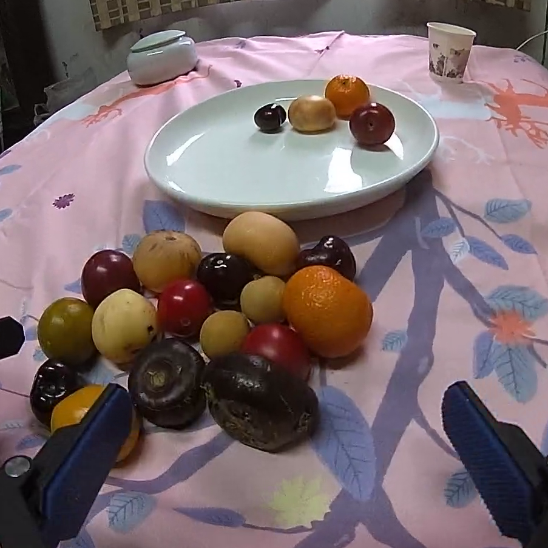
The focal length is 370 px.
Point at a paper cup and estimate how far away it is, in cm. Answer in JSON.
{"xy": [449, 51], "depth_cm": 41.4}
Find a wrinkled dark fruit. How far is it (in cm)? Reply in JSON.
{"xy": [261, 400], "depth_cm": 13.6}
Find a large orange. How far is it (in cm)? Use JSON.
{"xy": [326, 311], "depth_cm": 16.2}
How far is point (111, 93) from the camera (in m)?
0.594
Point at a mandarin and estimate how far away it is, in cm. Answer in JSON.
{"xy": [346, 95], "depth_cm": 33.9}
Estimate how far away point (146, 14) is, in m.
1.039
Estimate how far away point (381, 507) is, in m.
0.130
